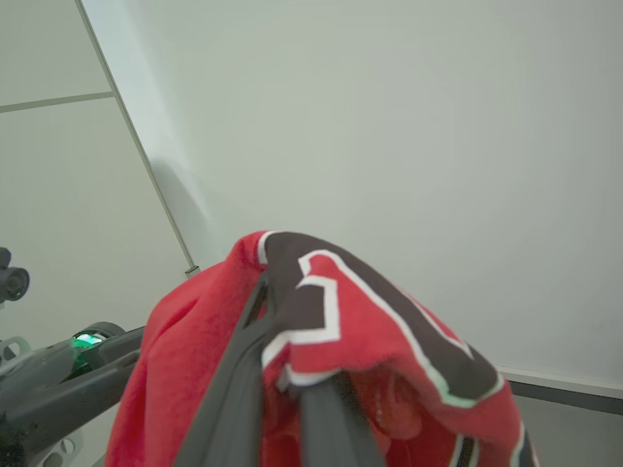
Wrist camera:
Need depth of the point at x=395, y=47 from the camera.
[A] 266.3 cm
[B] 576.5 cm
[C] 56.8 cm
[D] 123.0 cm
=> C
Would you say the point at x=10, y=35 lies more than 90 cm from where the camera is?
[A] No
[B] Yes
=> A
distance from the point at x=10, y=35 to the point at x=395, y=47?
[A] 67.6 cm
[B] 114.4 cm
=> A
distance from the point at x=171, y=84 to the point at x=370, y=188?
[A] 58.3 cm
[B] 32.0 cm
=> A
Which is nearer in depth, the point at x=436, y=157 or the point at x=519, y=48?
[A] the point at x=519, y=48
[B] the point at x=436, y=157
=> A
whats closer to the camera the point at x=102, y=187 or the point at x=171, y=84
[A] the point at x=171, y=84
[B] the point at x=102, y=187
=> B
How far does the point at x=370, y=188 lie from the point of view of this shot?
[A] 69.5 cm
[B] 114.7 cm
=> A
